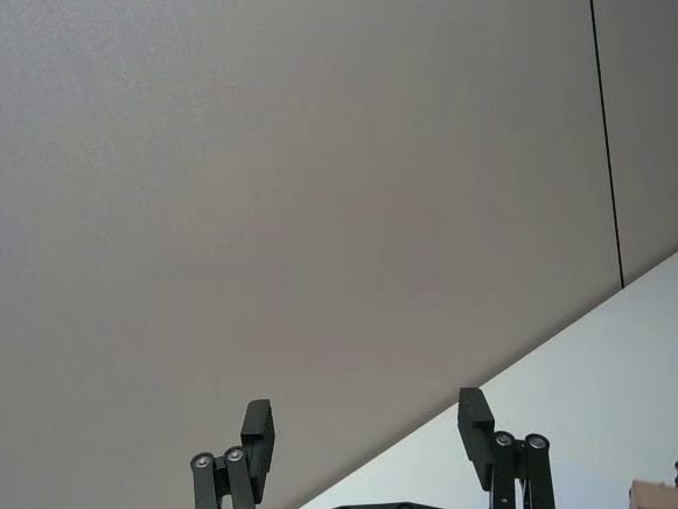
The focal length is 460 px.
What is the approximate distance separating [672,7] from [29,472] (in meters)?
0.645

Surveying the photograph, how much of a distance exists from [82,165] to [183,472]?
19.6 cm

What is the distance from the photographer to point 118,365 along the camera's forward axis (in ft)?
0.860

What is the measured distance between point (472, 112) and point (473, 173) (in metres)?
0.046

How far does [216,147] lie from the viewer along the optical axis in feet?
0.876

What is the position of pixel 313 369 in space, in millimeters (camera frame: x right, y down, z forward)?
(-18, 81, 321)

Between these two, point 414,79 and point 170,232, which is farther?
point 414,79

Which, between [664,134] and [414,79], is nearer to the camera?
[414,79]

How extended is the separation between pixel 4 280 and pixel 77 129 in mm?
85

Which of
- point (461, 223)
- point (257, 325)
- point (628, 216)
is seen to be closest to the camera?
point (257, 325)

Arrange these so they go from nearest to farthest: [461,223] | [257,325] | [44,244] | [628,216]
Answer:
[44,244] → [257,325] → [461,223] → [628,216]

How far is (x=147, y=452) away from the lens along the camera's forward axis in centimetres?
27.8

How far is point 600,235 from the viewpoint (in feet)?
1.499

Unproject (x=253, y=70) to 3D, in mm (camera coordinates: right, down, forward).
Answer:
(-50, -107, 270)

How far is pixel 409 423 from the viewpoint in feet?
1.217

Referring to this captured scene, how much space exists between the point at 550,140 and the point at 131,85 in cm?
33.4

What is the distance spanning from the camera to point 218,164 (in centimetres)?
26.9

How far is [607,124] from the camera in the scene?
0.433 metres

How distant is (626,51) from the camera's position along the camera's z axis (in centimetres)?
42.7

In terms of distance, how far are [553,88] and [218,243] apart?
312 mm

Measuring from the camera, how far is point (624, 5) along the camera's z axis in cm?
41.4

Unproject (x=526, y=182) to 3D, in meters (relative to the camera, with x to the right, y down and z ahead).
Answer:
(0.161, -0.061, 0.394)
